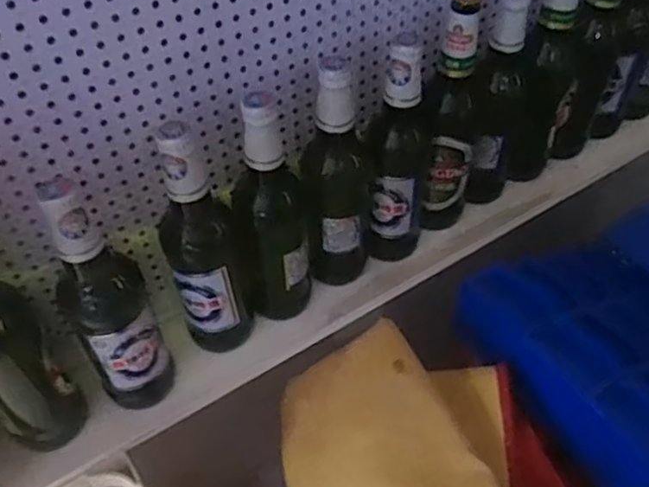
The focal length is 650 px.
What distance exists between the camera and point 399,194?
67.6 centimetres

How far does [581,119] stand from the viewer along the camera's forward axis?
2.684 feet

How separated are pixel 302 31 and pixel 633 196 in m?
0.88

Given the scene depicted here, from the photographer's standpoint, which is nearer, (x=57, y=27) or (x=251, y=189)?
(x=57, y=27)

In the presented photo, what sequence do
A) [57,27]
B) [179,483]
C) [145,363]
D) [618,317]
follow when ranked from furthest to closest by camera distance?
[179,483] > [618,317] > [145,363] > [57,27]

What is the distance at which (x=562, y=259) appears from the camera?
818mm

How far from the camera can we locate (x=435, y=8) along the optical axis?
2.151ft

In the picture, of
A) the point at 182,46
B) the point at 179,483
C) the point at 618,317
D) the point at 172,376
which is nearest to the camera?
the point at 182,46

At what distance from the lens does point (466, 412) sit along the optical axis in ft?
2.31

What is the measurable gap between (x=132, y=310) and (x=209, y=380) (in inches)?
6.03

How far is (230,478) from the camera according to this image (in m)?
1.10

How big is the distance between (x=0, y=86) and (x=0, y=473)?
0.36 meters

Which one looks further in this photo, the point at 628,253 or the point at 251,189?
the point at 628,253

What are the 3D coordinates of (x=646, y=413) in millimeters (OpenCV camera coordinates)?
(326, 171, 659)

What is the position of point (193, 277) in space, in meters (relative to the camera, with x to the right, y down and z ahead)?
(-0.119, 0.031, 0.591)

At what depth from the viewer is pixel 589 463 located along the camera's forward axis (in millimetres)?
708

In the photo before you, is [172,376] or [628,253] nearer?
[172,376]

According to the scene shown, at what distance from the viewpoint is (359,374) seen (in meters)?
0.71

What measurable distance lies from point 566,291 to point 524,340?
0.11m

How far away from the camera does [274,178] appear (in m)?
0.57

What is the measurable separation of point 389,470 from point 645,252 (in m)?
0.44

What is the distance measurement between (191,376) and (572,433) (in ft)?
1.35

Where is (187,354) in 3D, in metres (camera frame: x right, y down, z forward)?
(-0.142, 0.114, 0.672)
